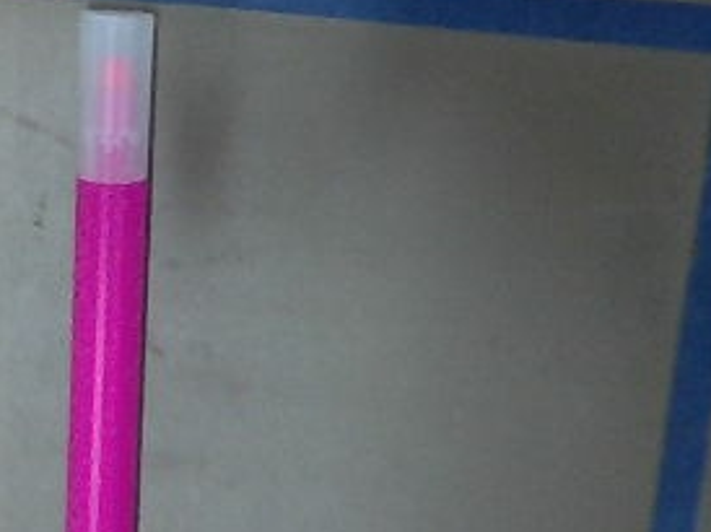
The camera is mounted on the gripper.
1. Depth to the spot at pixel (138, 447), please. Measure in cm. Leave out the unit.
27.6
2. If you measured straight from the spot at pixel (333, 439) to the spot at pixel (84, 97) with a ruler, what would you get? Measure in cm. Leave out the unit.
9.6
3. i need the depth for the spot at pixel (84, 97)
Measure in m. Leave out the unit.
0.251
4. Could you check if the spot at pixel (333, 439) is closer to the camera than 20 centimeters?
no
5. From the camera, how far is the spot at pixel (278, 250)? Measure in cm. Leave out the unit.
26.7
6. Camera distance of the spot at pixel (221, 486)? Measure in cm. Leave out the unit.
28.2
